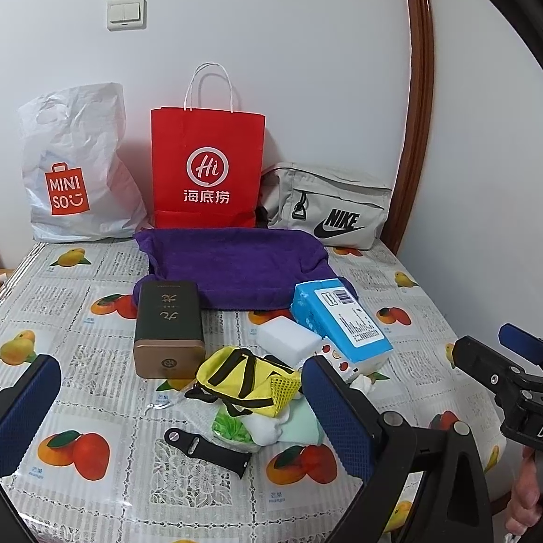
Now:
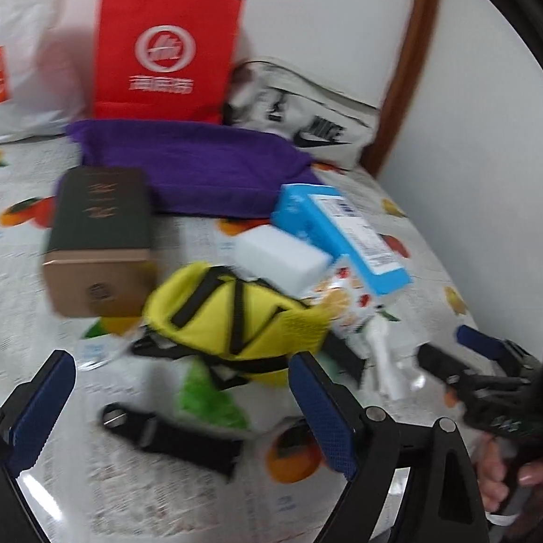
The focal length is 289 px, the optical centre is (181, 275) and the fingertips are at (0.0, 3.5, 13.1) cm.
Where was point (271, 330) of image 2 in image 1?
[264, 384]
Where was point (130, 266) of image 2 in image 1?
[188, 349]
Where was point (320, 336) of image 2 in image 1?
[293, 391]
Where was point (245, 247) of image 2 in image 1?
[263, 334]
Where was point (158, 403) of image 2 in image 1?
[201, 429]
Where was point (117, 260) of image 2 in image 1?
[180, 345]
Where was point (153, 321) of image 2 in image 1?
[199, 381]
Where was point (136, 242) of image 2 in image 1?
[192, 335]
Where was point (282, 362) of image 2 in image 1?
[269, 402]
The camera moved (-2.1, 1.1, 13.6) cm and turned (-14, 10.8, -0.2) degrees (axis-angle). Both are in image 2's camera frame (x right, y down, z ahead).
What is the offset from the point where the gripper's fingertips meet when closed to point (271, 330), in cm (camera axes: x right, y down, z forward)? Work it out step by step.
In image 1: (264, 384)
Lens distortion: too large to triangulate
Estimated depth ~ 15.0 cm
Right of the camera ~ 4.9 cm
Down from the camera ~ 3.0 cm
Offset = (right, down, depth) - fingertips = (4.9, 3.0, 15.0) - (0.0, 3.5, 13.1) = (4.9, -0.5, 1.9) cm
Between the fingers? no
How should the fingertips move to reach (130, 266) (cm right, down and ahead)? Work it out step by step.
In image 1: (188, 349)
Lens distortion: too large to triangulate
Estimated depth ~ 18.3 cm
Right of the camera = (x - centre x) * depth / focal length = (130 - 181) * 18.3 / 289 = -3.2 cm
Down from the camera = (y - centre y) * depth / focal length = (266 - 275) * 18.3 / 289 = -0.6 cm
Offset = (right, down, depth) - fingertips = (-3.2, -0.6, 18.3) - (0.0, 3.5, 13.1) = (-3.2, -4.1, 5.2) cm
Between the fingers? no
